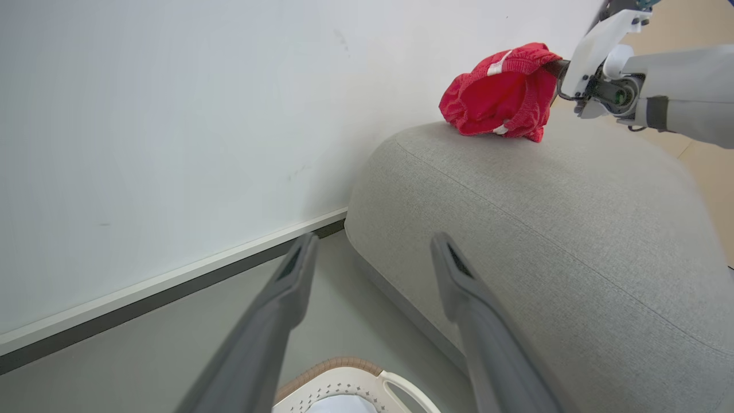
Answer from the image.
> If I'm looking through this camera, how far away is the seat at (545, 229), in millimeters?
349 millimeters.
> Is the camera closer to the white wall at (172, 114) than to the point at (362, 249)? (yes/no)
Yes.
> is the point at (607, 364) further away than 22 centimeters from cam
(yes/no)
Yes.
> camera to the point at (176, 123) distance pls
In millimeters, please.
353 millimeters.
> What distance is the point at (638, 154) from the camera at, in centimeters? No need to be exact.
53 centimeters.
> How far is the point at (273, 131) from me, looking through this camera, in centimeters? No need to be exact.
46 centimeters.
